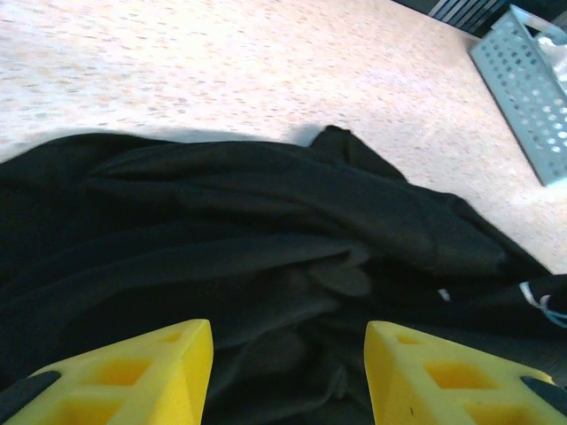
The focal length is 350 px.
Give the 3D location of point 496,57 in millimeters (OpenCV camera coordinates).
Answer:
(347, -251, 555)

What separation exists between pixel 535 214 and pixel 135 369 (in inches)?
21.92

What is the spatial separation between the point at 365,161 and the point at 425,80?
0.877 ft

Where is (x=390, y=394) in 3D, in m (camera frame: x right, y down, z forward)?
(0.023, 0.039, 0.072)

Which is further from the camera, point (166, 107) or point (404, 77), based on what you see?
point (404, 77)

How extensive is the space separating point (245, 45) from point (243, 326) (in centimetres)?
29.1

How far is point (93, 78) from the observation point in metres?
0.252

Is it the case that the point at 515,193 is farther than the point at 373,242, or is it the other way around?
the point at 515,193

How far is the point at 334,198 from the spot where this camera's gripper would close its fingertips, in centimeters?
9.6

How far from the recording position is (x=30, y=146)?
214 millimetres

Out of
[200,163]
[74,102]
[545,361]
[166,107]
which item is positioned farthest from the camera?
[166,107]

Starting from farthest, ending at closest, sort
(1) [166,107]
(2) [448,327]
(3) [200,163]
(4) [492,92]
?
(4) [492,92] → (1) [166,107] → (3) [200,163] → (2) [448,327]

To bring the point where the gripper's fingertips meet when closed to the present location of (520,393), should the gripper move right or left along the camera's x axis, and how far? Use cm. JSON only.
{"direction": "right", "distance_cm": 3.9}

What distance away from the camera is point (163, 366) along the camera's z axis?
67 mm

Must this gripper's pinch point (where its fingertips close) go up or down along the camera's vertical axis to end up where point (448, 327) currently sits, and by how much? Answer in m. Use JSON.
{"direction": "down", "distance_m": 0.024}

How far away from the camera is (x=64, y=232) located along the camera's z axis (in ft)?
0.622

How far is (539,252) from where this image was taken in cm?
43.9

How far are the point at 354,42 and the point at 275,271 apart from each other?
1.251 ft

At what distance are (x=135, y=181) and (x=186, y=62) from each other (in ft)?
0.514

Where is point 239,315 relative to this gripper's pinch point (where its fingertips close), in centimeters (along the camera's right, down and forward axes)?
(-2.1, 1.1, 5.9)

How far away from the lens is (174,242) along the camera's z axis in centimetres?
17.2

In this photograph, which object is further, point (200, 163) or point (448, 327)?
point (200, 163)

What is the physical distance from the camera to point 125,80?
0.264 meters

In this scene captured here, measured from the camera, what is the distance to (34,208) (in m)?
0.190

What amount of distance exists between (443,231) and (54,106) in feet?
0.847

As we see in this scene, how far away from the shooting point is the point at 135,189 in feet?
0.613

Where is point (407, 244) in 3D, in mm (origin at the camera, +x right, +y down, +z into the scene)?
(64, 17, 178)
